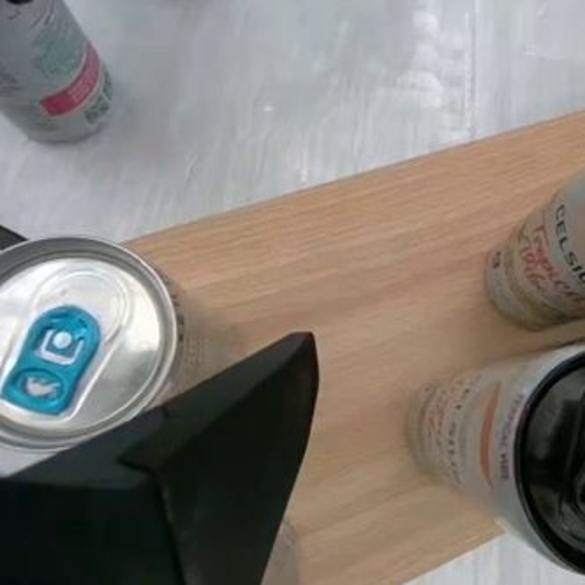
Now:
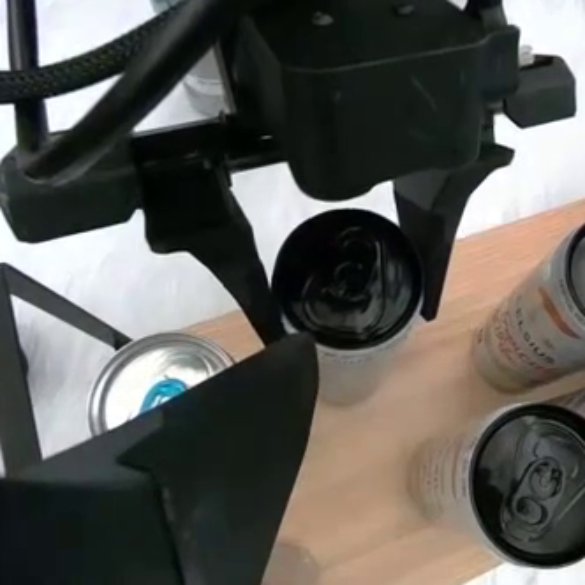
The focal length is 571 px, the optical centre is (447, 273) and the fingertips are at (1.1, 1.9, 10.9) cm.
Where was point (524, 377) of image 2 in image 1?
[553, 311]
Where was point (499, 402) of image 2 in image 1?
[522, 342]
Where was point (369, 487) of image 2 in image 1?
[356, 436]
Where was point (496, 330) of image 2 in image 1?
[522, 251]
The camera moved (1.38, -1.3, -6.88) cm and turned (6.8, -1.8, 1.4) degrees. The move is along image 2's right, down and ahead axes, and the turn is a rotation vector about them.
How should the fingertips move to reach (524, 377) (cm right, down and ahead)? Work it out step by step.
Same point in image 1: (553, 311)
Lens distortion: small
Without the rotation = (553, 311) rotated by (-6.8, 1.8, -1.4) degrees = (575, 378)
Parallax in x = 575 - 524 = 51 px
Pixels from centre = 575 - 447 = 128 px
Depth = (focal length * move right - pixels from centre * move ahead) / parallax = (571 * 1.38 - 128 * (-6.88)) / 51 = (787.98 - (-880.64)) / 51 = 1668.62 / 51 = 32.7 cm
Right of the camera = (x - centre x) * depth / focal length = (524 - 447) * 32.7 / 571 = 4.4 cm
Down from the camera = (y - centre y) * depth / focal length = (377 - 273) * 32.7 / 571 = 6.0 cm
From the fingertips = (right, down, depth) - fingertips = (4.4, 6.0, 32.7) - (1.1, 1.9, 10.9) = (3.3, 4.1, 21.8) cm
Would the fingertips close on that exact spot? no
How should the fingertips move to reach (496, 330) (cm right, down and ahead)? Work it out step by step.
Same point in image 1: (522, 251)
Lens distortion: small
Without the rotation = (522, 251) rotated by (-6.8, 1.8, -1.4) degrees = (541, 317)
Parallax in x = 541 - 496 = 45 px
Pixels from centre = 541 - 447 = 94 px
Depth = (focal length * move right - pixels from centre * move ahead) / parallax = (571 * 1.38 - 94 * (-6.88)) / 45 = (787.98 - (-646.72)) / 45 = 1434.7 / 45 = 31.9 cm
Right of the camera = (x - centre x) * depth / focal length = (496 - 447) * 31.9 / 571 = 2.7 cm
Down from the camera = (y - centre y) * depth / focal length = (330 - 273) * 31.9 / 571 = 3.2 cm
From the fingertips = (right, down, depth) - fingertips = (2.7, 3.2, 31.9) - (1.1, 1.9, 10.9) = (1.6, 1.3, 21.0) cm
Would the fingertips close on that exact spot? no
